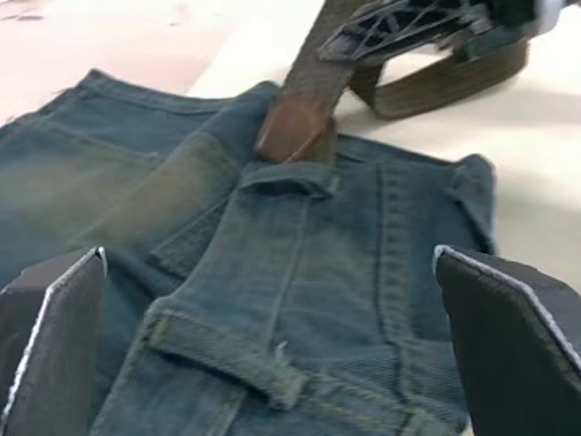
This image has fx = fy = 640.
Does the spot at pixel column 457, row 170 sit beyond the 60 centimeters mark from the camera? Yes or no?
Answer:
no
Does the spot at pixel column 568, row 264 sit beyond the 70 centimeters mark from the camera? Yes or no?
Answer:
no
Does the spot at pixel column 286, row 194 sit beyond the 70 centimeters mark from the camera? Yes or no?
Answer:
no
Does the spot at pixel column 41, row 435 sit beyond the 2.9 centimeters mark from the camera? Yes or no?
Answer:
yes
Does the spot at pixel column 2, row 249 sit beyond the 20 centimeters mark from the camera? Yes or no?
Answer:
yes
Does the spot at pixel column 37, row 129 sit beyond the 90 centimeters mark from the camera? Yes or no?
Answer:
no
